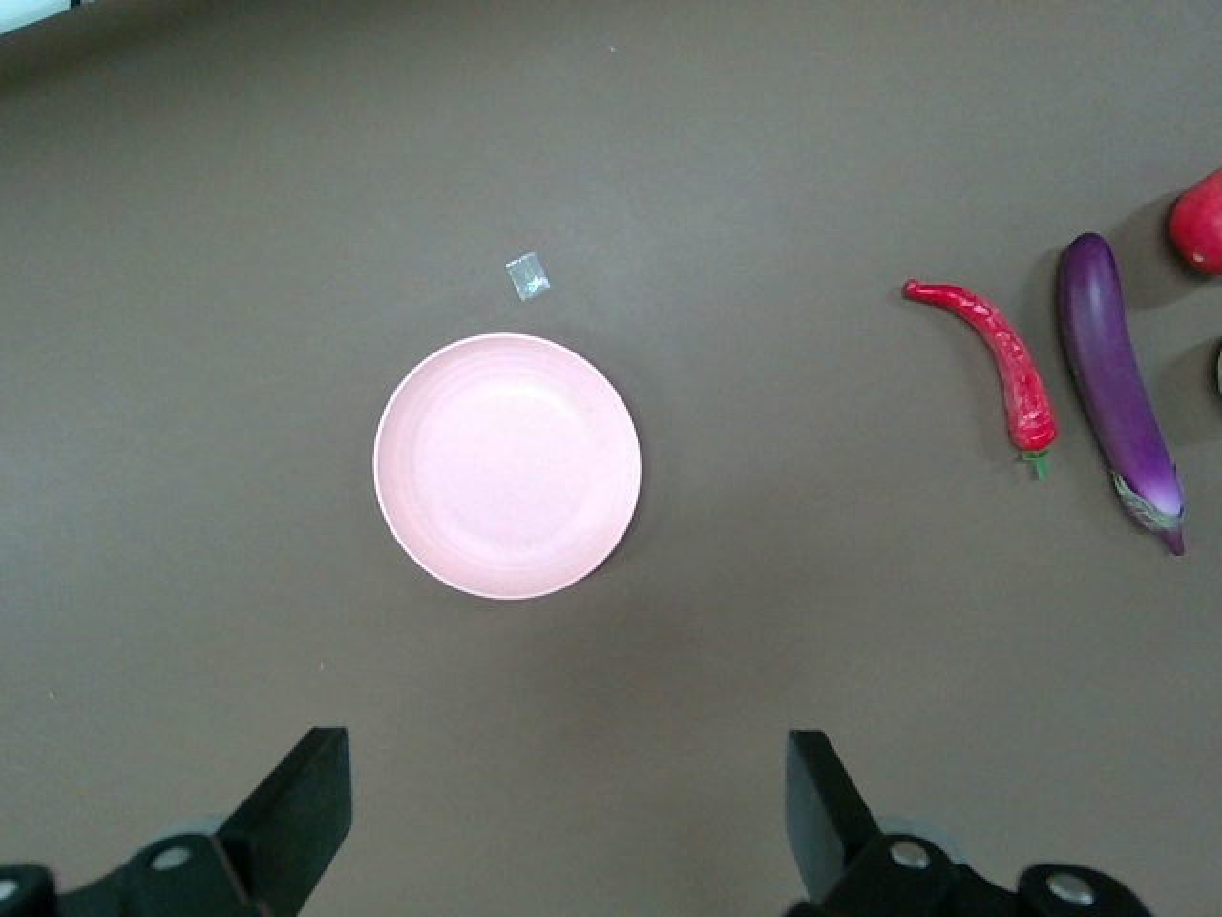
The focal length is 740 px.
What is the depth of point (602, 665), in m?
0.587
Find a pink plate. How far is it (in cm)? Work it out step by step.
Location: (508, 467)
Edges: (373, 466), (640, 466)
Size in pixels = 640 - 373 = 267 px
Physical size ≈ 19.7 cm
Distance from the camera = focal length · physical size / size in pixels = 740 · 19.7 / 267 = 54.6 cm
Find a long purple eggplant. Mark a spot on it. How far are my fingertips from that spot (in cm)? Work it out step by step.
Where the fingertips would meet: at (570, 746), depth ≈ 16.4 cm
Long purple eggplant: at (1121, 392), depth ≈ 52.8 cm
Forward = object depth - fingertip depth = 52.8 - 16.4 = 36.4 cm
Right of the fingertips ≈ 37.3 cm
Down from the fingertips ≈ -11.6 cm
Straight-line distance = √(forward² + right² + down²) = √(36.4² + 37.3² + (-11.6)²) = 53.4 cm
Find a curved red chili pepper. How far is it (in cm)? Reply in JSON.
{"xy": [1022, 386], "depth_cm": 53.8}
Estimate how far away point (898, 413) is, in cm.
56.1
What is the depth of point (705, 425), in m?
0.564
